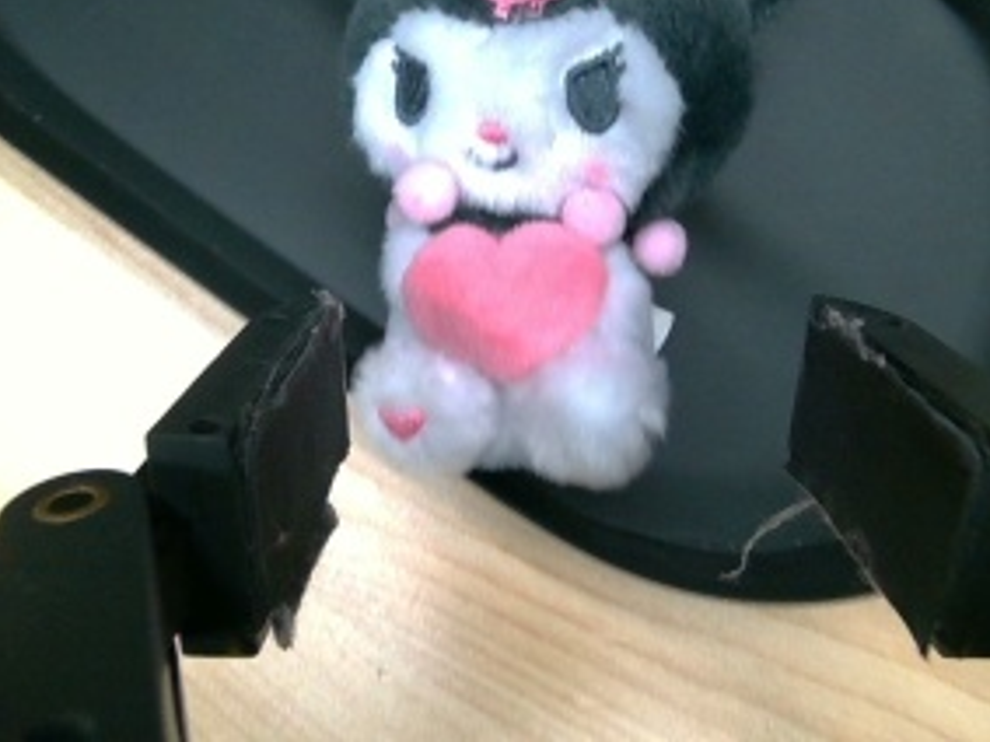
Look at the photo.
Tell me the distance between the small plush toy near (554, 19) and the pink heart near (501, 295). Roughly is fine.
From the small plush toy near (554, 19) to the pink heart near (501, 295) it is 5 centimeters.
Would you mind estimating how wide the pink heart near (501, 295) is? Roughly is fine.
The breadth of the pink heart near (501, 295) is about 3 centimeters.
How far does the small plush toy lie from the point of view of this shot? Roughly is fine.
The small plush toy has a depth from the camera of 12 centimeters.
